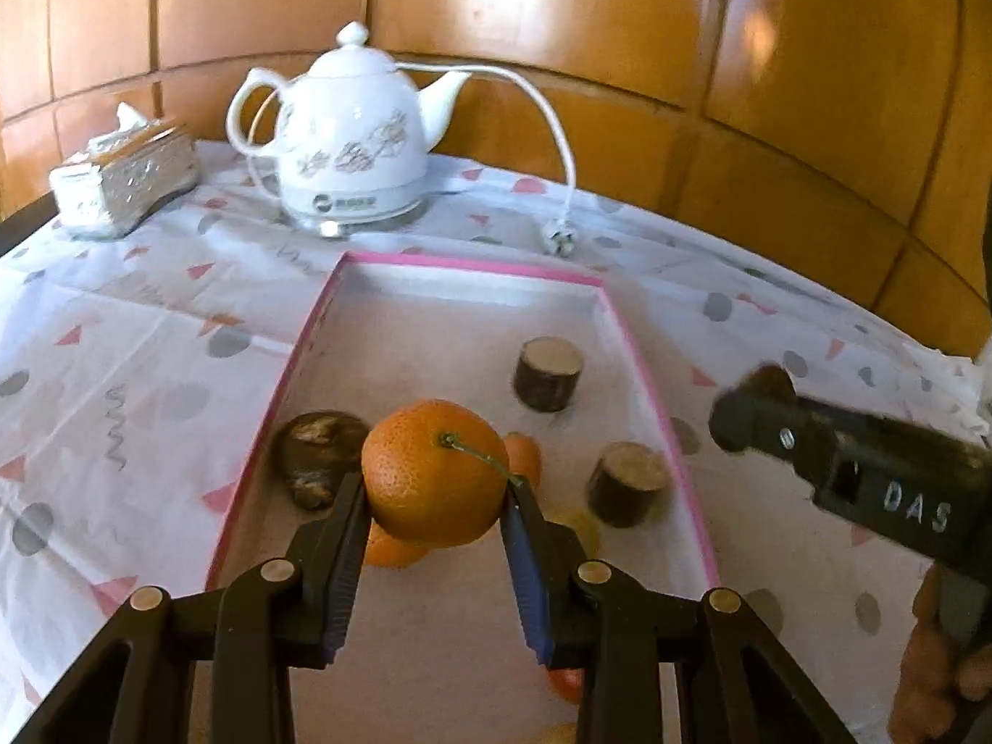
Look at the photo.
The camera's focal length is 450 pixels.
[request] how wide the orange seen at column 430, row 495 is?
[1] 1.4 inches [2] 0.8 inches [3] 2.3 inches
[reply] 1
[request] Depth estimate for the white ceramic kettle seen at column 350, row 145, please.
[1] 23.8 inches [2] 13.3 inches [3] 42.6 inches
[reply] 2
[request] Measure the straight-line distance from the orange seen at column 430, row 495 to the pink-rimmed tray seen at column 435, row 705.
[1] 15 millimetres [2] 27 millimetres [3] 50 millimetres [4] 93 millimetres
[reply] 4
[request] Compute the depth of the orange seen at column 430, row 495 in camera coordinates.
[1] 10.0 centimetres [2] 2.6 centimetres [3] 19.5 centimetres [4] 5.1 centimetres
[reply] 1
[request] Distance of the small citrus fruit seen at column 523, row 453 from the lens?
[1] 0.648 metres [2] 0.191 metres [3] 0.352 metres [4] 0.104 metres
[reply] 2
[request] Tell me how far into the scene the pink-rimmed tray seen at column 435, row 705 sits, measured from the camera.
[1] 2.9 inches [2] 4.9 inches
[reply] 2
